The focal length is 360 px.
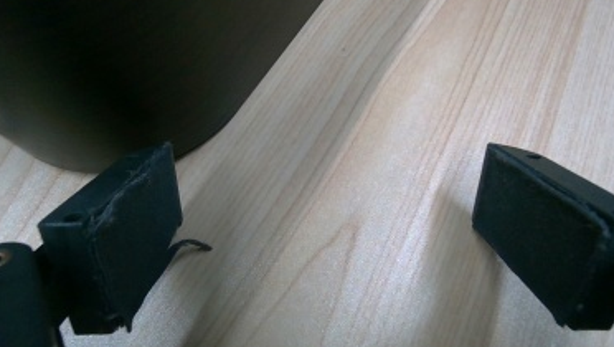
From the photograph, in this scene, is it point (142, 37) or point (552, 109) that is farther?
point (552, 109)

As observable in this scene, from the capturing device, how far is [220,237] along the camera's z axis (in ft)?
0.314

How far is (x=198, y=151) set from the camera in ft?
0.347

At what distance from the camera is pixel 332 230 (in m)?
0.097

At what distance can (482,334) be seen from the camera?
3.42 inches

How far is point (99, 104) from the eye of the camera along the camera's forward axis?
0.244 ft

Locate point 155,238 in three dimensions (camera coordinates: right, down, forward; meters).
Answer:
(-0.032, 0.014, 0.075)

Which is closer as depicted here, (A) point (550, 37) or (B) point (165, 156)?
(B) point (165, 156)

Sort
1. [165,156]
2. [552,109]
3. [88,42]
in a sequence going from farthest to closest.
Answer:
[552,109], [165,156], [88,42]

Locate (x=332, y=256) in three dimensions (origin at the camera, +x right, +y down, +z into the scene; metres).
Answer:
(0.007, 0.022, 0.094)

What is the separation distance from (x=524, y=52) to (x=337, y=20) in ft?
0.216

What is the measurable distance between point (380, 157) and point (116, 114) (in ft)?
0.230

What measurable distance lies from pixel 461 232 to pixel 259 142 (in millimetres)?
62

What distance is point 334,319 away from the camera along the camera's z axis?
0.288 ft

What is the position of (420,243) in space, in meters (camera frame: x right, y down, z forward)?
(0.030, 0.019, 0.096)

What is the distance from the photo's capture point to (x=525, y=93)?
11.7 centimetres

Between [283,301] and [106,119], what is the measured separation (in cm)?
6.0

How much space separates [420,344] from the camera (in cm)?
8.6

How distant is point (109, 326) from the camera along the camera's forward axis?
6.1cm

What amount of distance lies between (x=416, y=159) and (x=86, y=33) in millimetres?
86

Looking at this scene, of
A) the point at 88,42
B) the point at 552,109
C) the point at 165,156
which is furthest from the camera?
the point at 552,109

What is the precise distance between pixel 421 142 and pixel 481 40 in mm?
49

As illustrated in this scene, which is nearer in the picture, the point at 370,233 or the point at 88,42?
the point at 88,42
